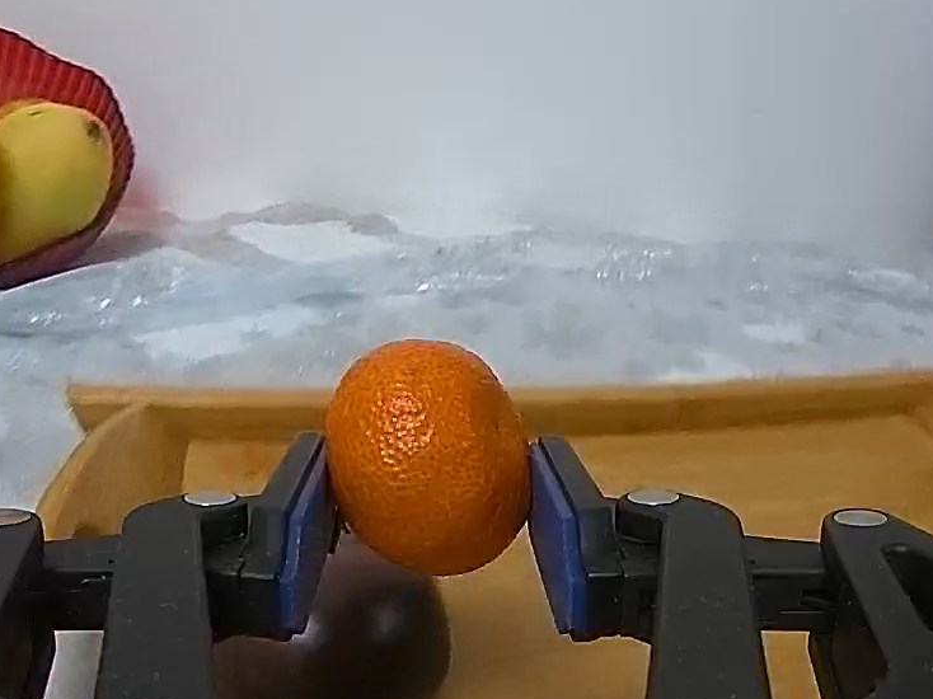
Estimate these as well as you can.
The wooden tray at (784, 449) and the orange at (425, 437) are 25.1 centimetres apart.
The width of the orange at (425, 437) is 2.9 centimetres.
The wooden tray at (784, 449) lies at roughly 33.6 centimetres from the camera.
